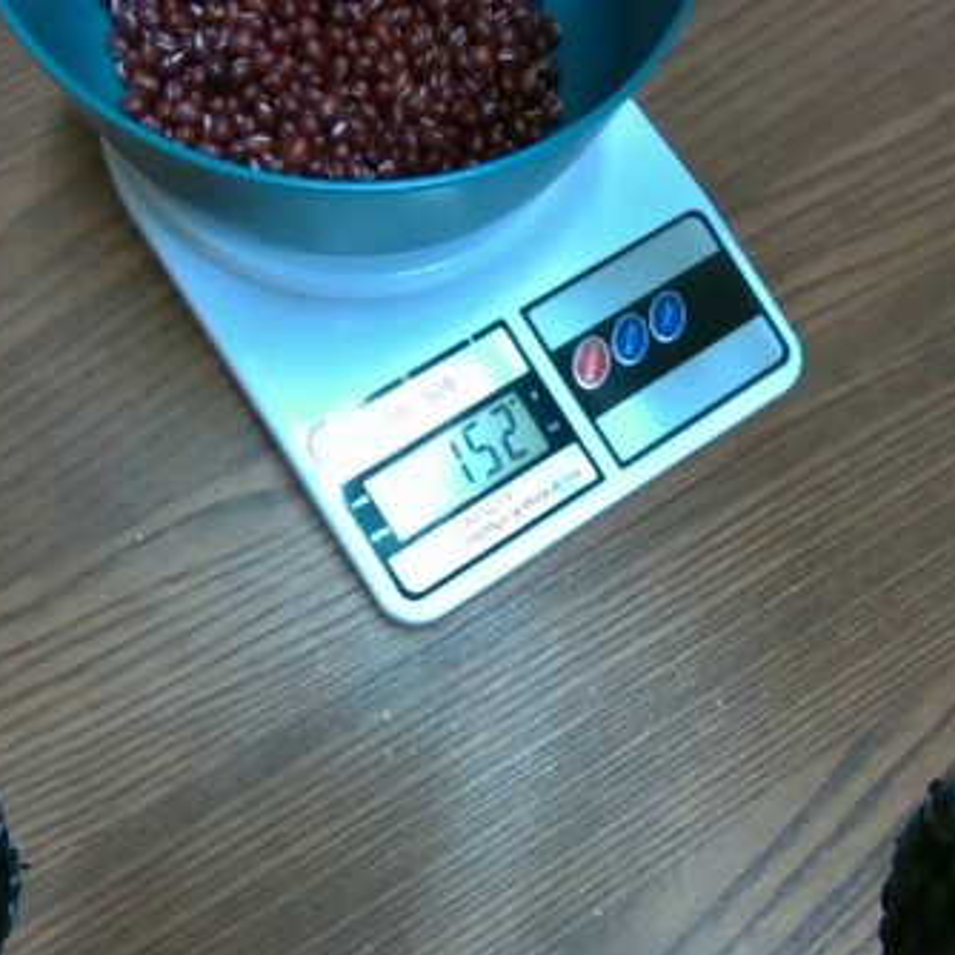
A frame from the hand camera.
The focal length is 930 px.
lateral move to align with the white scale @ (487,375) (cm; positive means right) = 0.5
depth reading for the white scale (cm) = 26.8
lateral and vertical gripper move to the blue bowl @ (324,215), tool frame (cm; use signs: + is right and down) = -3.1, -4.2
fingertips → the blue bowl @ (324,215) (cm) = 15.0
